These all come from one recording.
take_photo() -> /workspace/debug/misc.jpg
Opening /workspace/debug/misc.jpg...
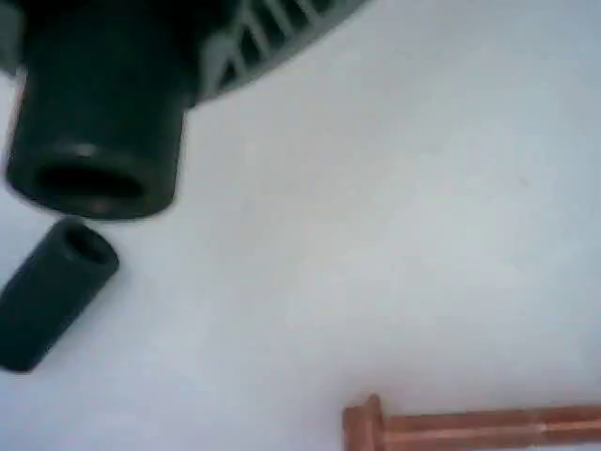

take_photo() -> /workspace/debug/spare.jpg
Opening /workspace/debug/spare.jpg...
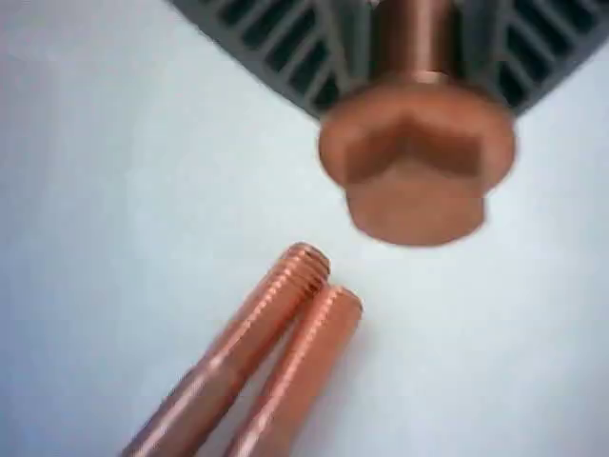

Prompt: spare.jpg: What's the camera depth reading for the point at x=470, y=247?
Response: It's roughly 7.8 in from the lens.

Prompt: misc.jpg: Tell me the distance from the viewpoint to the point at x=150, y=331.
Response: Roughly 8.0 in from the viewpoint.

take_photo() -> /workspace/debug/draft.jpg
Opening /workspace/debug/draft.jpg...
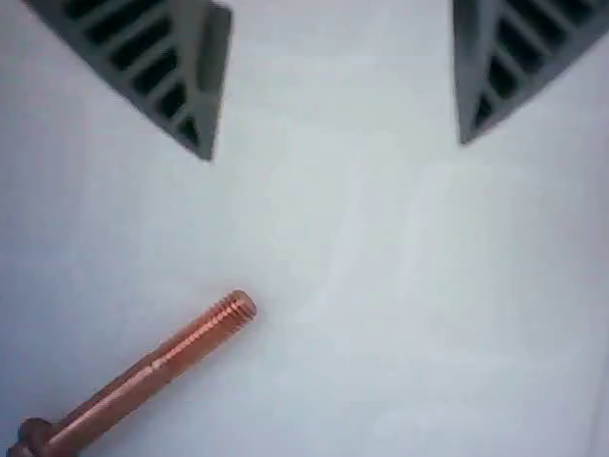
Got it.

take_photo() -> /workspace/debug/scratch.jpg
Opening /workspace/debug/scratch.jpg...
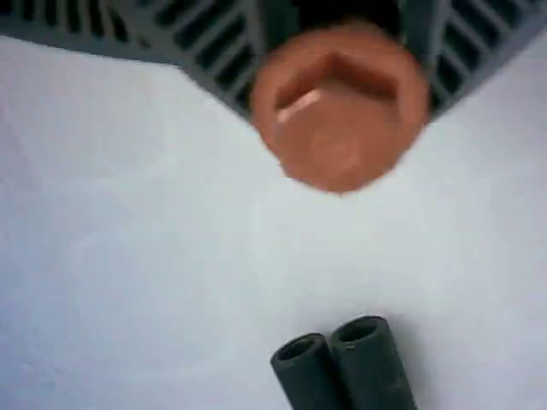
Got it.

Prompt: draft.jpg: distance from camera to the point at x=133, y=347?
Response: It's about 9.6 in away.

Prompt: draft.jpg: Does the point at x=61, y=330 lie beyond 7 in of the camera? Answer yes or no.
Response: yes

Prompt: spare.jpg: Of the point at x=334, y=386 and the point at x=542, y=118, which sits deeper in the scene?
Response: the point at x=334, y=386

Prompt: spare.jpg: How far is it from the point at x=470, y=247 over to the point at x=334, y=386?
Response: Somewhere around 4.1 in.

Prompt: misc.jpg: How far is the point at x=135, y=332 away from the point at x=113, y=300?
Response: roughly 0.8 in

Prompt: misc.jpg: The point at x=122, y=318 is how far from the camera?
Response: The depth is 8.0 in.

